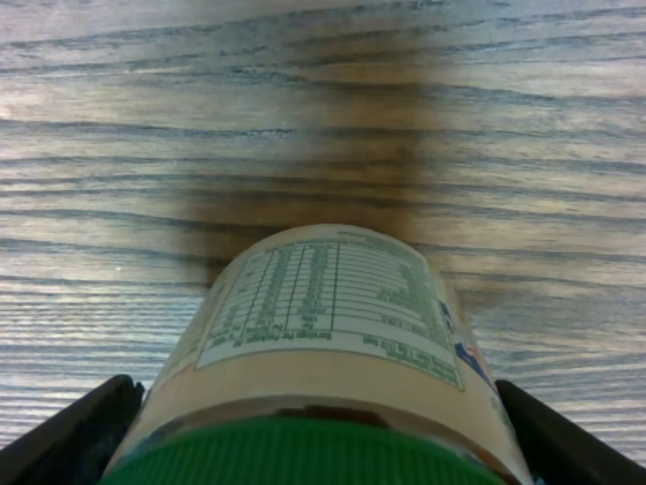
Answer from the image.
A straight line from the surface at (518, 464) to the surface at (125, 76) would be 104 mm long.
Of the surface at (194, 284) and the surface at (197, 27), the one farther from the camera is the surface at (194, 284).
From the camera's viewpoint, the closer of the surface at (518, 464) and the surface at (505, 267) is the surface at (518, 464).
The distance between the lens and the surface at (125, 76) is 94 mm.
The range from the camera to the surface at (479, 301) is 112 mm.
